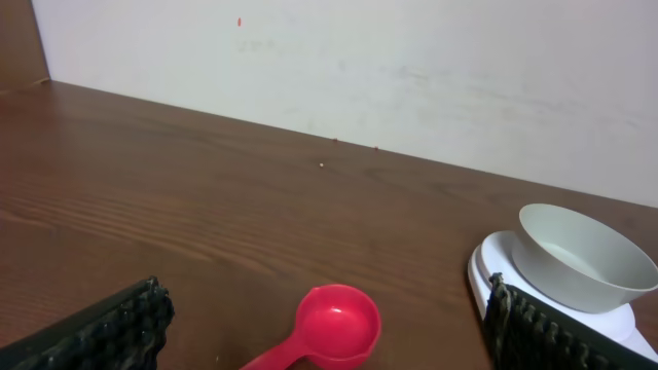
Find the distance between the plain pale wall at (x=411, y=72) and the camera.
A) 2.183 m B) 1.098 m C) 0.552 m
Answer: C)
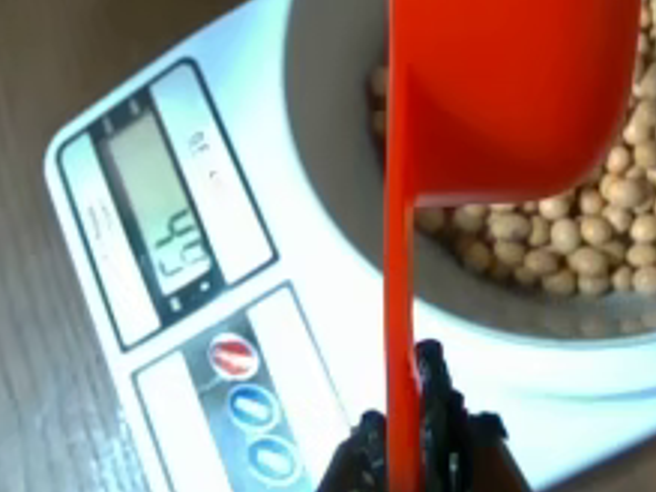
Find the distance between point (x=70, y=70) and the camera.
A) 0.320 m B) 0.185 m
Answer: A)
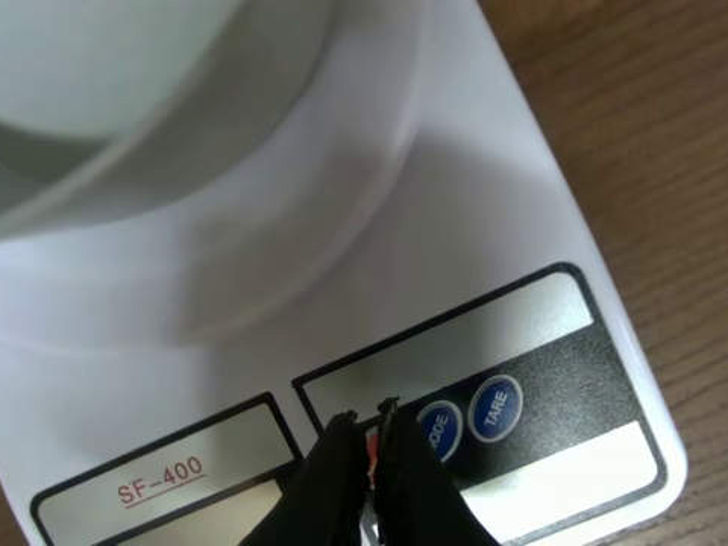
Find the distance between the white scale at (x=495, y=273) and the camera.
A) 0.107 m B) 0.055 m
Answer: A)
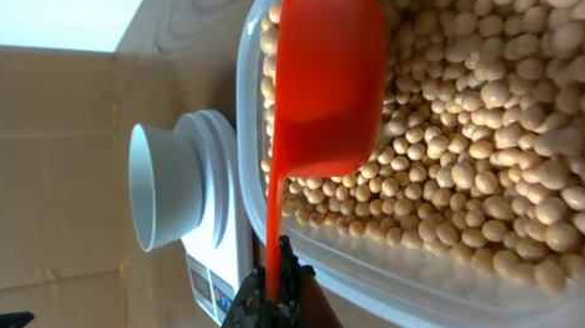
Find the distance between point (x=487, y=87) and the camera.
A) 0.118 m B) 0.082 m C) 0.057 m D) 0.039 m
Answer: A)
